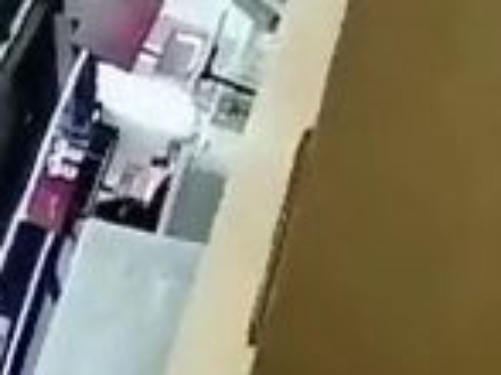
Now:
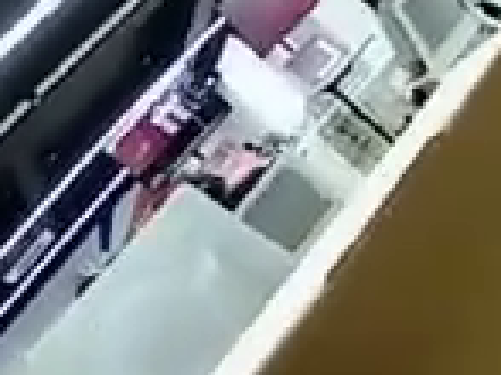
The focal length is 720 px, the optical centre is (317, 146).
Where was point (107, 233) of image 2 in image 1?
[57, 297]
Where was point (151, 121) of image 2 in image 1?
[50, 173]
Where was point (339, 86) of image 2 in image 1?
[212, 71]
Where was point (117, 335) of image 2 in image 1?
out of view
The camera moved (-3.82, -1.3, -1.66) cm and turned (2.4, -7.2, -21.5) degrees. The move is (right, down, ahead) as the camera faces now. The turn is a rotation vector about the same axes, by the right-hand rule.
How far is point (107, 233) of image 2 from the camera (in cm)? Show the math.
Match in image 1: (57, 297)
Lens distortion: too large to triangulate
Estimated depth ~ 493.0 cm
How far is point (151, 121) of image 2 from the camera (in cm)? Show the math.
Match in image 1: (50, 173)
Lens distortion: too large to triangulate
Estimated depth ~ 360.7 cm
